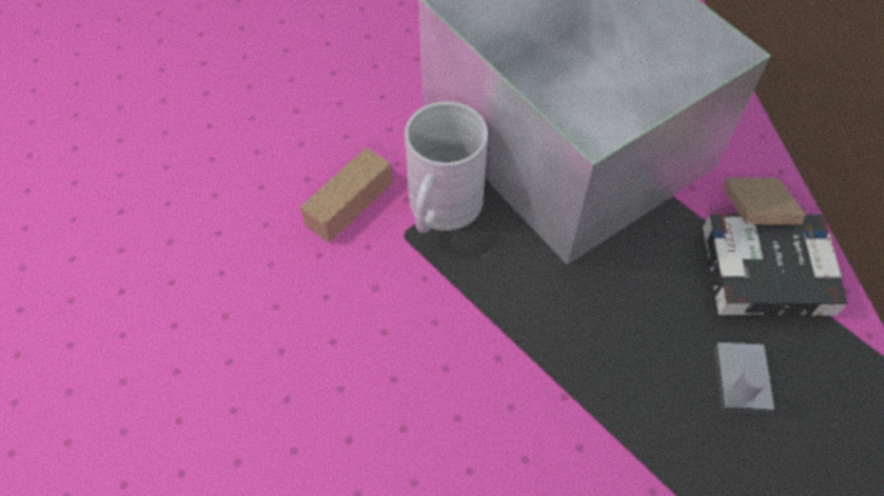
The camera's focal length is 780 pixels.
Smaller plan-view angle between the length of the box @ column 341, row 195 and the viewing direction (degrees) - 40 deg
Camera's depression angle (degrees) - 57 deg
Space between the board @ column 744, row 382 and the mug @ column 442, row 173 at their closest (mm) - 279 mm
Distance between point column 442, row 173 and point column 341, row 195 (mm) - 126 mm
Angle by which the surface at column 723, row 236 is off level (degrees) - 1 deg
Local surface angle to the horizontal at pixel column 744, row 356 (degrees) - 0 deg
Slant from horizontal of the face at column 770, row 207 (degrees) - 23 deg
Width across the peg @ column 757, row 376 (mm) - 22 mm
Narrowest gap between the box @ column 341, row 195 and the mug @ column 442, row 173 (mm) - 24 mm
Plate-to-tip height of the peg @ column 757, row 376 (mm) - 34 mm
